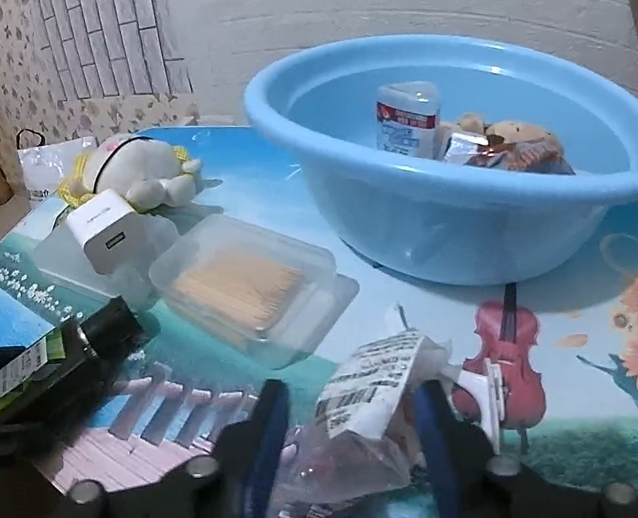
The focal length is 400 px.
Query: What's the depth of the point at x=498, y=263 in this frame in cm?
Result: 17.9
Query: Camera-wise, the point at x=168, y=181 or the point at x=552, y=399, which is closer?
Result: point at x=552, y=399
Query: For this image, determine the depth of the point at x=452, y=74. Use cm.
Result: 30.1
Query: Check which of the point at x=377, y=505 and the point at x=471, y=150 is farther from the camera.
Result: point at x=471, y=150
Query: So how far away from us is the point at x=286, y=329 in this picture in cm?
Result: 20.5
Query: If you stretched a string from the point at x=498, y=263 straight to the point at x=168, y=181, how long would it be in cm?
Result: 21.5
